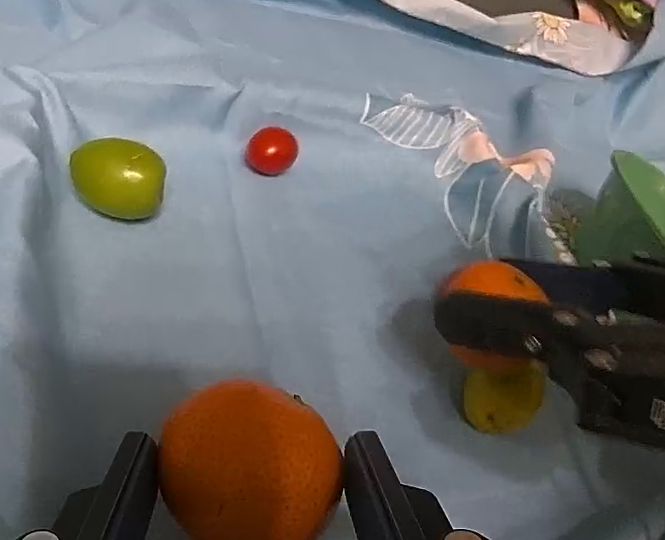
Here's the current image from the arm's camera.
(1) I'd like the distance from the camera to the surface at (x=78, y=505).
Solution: Maybe 80 mm.
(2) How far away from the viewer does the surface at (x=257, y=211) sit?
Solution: That's 250 mm.
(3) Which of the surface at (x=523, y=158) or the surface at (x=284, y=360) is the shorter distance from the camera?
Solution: Closer: the surface at (x=284, y=360)
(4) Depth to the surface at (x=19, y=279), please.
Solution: Estimated at 138 mm.
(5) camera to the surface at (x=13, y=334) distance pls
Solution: Approximately 125 mm.
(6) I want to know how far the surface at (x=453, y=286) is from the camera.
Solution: Somewhere near 185 mm.
